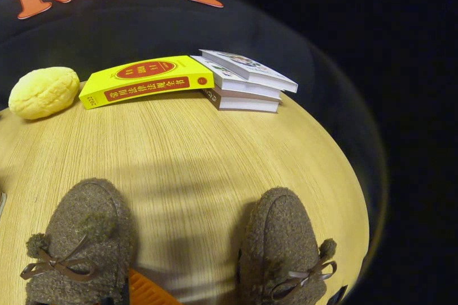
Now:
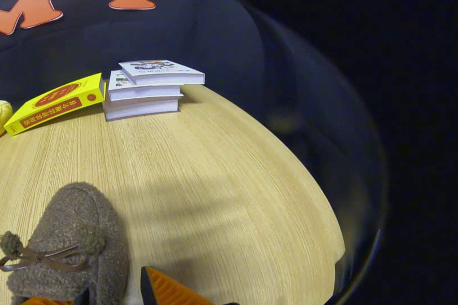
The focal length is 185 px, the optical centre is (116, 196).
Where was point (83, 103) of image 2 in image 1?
[191, 84]
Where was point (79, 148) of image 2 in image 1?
[207, 137]
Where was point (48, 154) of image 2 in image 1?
[168, 138]
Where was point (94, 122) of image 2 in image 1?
[203, 108]
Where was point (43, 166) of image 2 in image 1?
[170, 154]
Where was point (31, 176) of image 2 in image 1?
[158, 165]
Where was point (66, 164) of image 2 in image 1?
[202, 155]
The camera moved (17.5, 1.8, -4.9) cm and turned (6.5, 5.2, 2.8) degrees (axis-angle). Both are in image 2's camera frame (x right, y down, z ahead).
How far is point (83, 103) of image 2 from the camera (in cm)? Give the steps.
Same point in image 1: (191, 84)
Lens distortion: too large to triangulate
Depth by eye ~ 35.0 cm
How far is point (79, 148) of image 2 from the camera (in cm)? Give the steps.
Same point in image 1: (207, 137)
Lens distortion: too large to triangulate
Depth by eye ~ 31.3 cm
